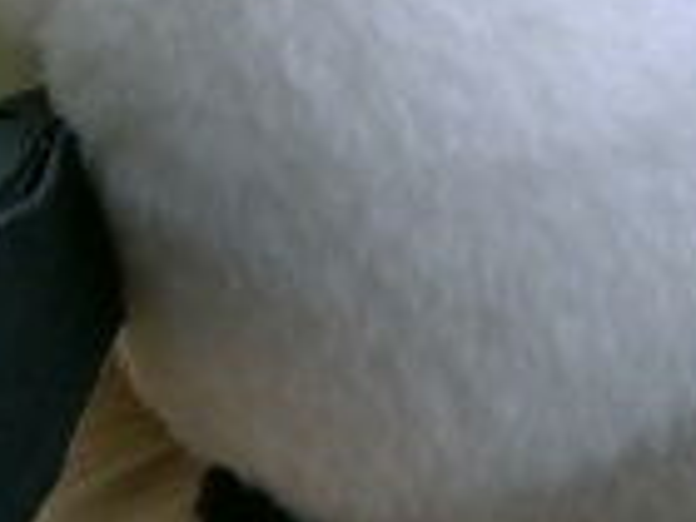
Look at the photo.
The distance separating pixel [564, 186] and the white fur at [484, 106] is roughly 0.4 inches.
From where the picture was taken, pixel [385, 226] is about 3.4 inches away.
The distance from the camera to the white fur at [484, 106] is 3.3 inches.
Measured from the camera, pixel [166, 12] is 3.2 inches away.
